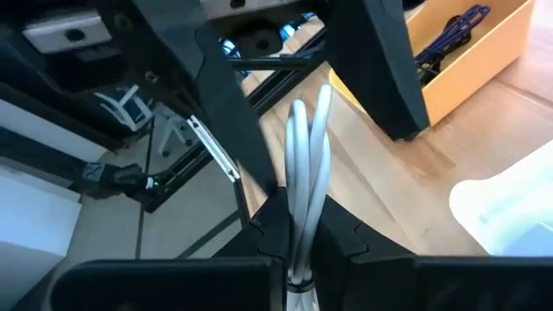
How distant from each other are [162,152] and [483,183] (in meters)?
3.163

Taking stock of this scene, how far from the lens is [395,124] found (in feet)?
0.284

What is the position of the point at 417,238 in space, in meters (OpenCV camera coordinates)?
(0.148, 0.085, 0.290)

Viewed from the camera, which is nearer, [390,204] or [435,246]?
[435,246]

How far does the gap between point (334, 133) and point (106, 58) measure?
358 millimetres

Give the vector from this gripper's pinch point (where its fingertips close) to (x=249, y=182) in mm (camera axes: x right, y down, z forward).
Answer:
(-56, 30, 402)

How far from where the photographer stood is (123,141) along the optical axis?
382.4cm

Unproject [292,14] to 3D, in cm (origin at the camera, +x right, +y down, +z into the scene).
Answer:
(0.8, -6.7, 13.3)

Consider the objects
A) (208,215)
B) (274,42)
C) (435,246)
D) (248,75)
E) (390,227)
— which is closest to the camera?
(274,42)

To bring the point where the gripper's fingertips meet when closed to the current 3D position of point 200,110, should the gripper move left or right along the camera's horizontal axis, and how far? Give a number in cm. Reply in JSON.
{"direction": "left", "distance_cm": 3.7}

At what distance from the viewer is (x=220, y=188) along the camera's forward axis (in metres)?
2.068

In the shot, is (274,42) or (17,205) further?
(17,205)

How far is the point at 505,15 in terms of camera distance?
0.313 m

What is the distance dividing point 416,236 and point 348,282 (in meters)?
0.272

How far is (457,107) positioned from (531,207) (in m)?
0.137

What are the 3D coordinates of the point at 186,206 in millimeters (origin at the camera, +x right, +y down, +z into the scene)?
(-705, 407, 2247)

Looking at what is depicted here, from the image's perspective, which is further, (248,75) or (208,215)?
(208,215)

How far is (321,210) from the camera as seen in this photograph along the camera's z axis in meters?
0.084

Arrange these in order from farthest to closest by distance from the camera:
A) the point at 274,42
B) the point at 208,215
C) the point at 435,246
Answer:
the point at 208,215 → the point at 435,246 → the point at 274,42

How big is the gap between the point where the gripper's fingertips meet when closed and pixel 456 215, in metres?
0.162

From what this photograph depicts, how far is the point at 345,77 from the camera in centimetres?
11.5

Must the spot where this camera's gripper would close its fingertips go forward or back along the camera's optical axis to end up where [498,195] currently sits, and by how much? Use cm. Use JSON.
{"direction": "forward", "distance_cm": 13.0}

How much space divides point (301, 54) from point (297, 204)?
511 millimetres

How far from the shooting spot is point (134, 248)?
2.438m

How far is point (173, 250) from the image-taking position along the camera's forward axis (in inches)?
80.71

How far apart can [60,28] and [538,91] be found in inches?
15.62

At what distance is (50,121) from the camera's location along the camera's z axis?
127.16 inches
